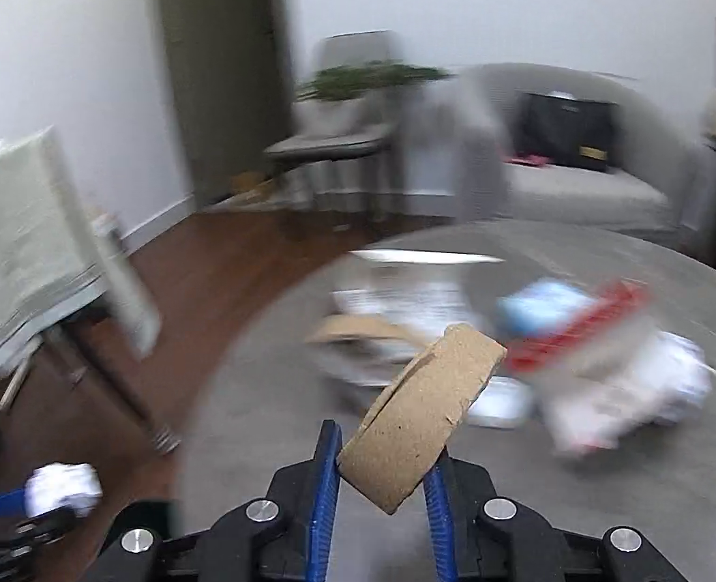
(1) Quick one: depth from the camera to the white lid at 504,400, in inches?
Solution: Around 8.2 inches.
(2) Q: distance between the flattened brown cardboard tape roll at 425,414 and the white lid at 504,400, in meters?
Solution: Approximately 0.134 meters.
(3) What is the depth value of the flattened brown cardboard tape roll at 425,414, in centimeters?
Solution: Close to 9.4 centimeters.
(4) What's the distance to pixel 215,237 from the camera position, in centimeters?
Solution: About 193.7 centimeters.
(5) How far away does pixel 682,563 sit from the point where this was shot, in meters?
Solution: It's 0.111 meters away.
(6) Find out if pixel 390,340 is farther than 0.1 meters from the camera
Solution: Yes
